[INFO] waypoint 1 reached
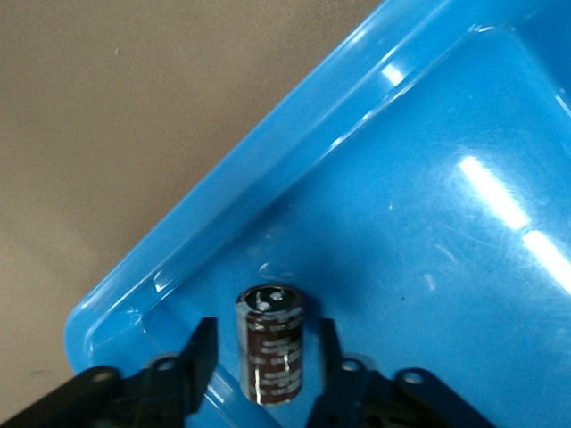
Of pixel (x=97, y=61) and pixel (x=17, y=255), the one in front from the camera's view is pixel (x=97, y=61).
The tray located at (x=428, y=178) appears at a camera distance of 13.5 centimeters.
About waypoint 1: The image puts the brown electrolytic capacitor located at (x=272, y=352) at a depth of 14.6 centimeters.
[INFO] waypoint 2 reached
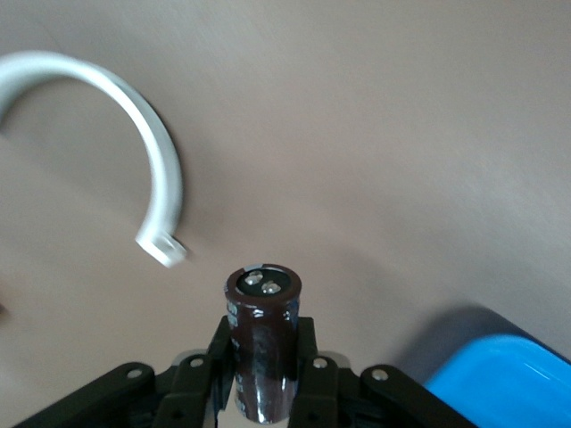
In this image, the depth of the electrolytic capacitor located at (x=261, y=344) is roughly 13.1 centimeters.
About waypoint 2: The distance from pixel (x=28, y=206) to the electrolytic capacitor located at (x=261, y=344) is 25.8 centimeters.
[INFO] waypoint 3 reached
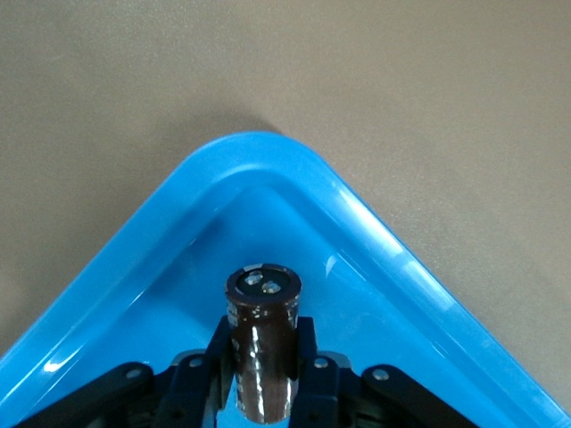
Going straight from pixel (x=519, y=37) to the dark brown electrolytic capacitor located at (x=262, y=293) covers 15.3 centimeters.
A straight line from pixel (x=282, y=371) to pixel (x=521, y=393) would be 11.0 centimeters long.
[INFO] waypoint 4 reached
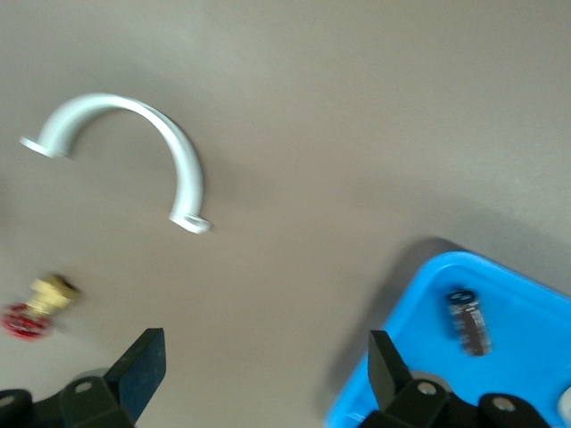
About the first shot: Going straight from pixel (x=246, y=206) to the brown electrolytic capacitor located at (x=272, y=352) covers 6.3 centimeters.
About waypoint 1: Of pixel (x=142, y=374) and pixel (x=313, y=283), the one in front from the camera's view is pixel (x=142, y=374).
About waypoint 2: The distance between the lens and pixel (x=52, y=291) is 30.2 centimeters.
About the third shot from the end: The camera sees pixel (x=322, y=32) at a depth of 22.2 centimeters.
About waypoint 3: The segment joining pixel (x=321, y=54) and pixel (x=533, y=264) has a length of 14.7 centimeters.
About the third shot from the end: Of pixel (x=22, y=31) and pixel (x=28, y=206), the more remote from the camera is pixel (x=28, y=206).
